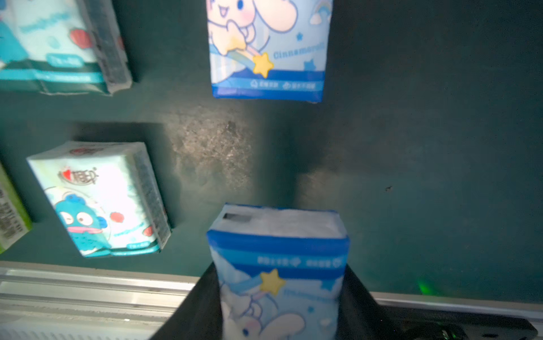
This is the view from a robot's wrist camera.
Find the distance between the point at 131,17 and the camera. Measure in centimetres. Use a full sentence.
The point at 131,17 sits 9.9 centimeters from the camera.
How far does the camera sit from the point at 195,163? Measure in centimetres. Use a full sentence.
In camera coordinates, the point at 195,163 has a depth of 13.2 centimeters.
For the point at 281,112 and the point at 381,224, whose distance to the camera is larger? Use a full sentence.
Of the two, the point at 281,112 and the point at 381,224, the farther is the point at 381,224.
From this vantage point, how far off is the point at 225,186? Measure in centimetres. Use a full sentence.
The camera is separated from the point at 225,186 by 13.9 centimeters.
Depth to the point at 476,79, please. Measure in centimetres. Use a full sentence.
Measured from the camera, the point at 476,79 is 11.0 centimeters away.
Looking at this photo, what's the depth of the point at 488,35? Measure in centimetres. Use a full sentence.
Seen from the camera, the point at 488,35 lies at a depth of 10.2 centimeters.
